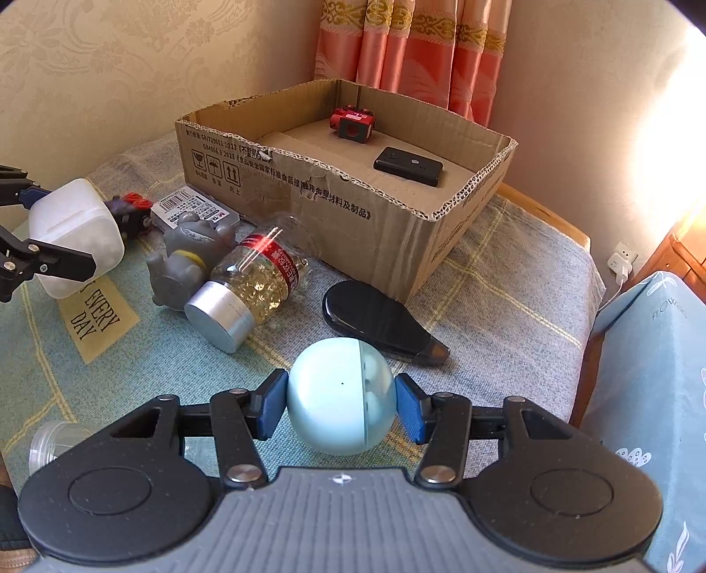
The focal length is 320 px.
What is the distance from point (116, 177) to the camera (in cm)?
30.3

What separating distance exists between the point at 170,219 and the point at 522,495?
29.3cm

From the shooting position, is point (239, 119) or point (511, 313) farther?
point (239, 119)

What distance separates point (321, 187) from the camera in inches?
7.54

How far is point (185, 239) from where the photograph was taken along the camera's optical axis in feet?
0.63

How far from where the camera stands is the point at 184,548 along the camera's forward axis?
3.4 centimetres

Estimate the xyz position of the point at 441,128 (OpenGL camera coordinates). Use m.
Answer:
(0.119, 0.209, -0.343)

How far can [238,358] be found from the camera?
18.9 centimetres

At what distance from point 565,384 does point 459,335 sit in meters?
0.09

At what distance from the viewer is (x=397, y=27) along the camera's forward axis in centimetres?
41.0

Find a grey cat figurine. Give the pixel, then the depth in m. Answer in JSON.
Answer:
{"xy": [185, 260], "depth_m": 0.184}

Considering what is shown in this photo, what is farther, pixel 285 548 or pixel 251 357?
pixel 251 357

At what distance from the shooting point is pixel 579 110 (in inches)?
24.94

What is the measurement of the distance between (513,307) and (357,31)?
0.51m

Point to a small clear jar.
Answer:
(53, 441)

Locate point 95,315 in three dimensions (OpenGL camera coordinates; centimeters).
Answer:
(-18.3, -1.0, -19.4)

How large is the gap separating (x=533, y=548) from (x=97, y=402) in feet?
0.72

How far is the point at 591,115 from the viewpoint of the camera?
618 mm

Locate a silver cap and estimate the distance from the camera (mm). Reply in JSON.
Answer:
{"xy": [221, 317], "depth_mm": 162}

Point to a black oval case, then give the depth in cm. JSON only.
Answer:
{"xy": [375, 318], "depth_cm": 20.3}

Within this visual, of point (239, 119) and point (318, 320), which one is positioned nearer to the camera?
point (318, 320)

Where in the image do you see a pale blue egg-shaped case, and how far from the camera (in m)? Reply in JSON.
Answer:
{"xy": [342, 397], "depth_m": 0.125}
